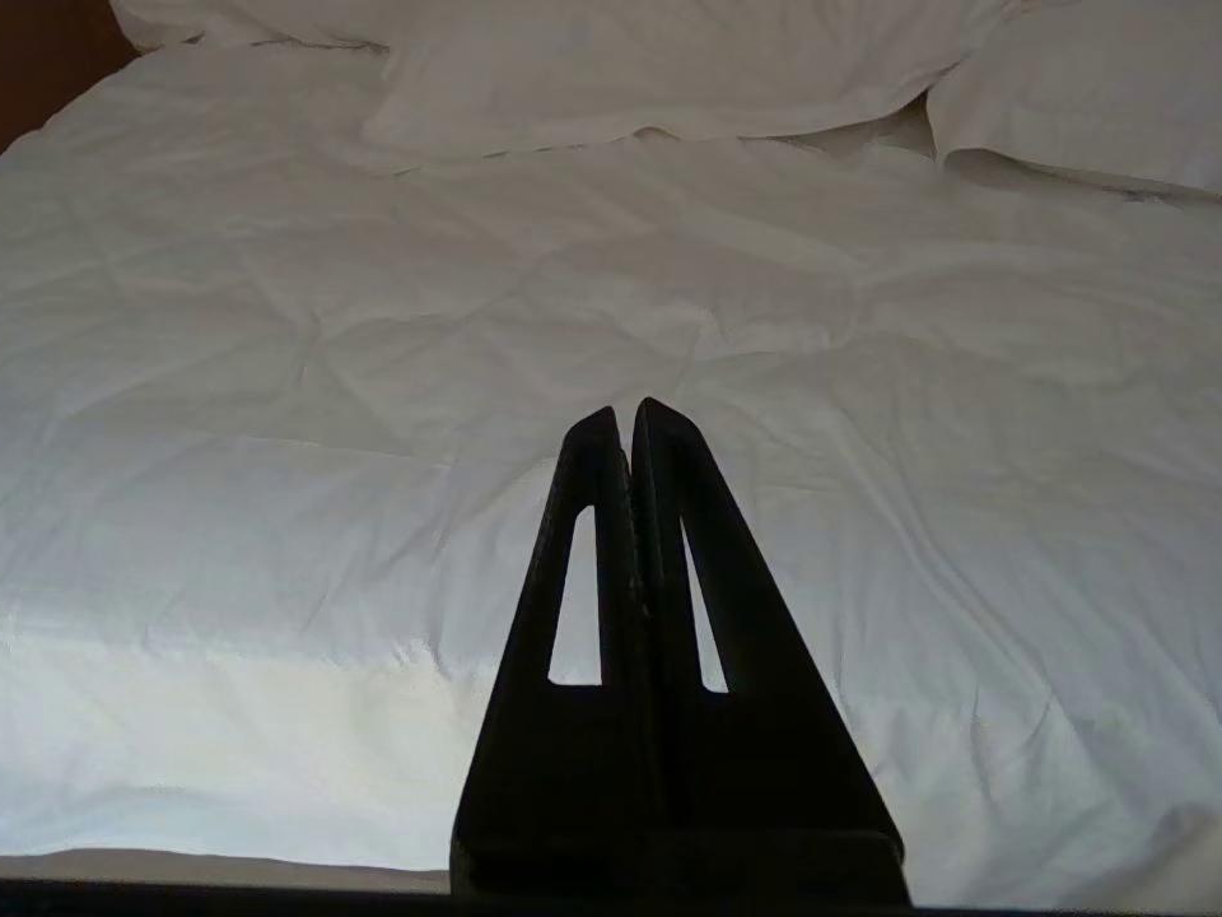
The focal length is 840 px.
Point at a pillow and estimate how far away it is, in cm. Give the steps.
Location: (521, 74)
Opposite edges: (387, 78), (936, 78)
Span in pixels = 936 - 387 = 549 px
True span: about 58.6 cm
Distance = focal length * true span / span in pixels = 840 * 58.6 / 549 = 89.7 cm
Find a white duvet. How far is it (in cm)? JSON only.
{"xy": [159, 412], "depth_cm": 60.5}
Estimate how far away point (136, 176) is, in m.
0.875
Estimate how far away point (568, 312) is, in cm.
68.0
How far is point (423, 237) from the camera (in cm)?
78.0
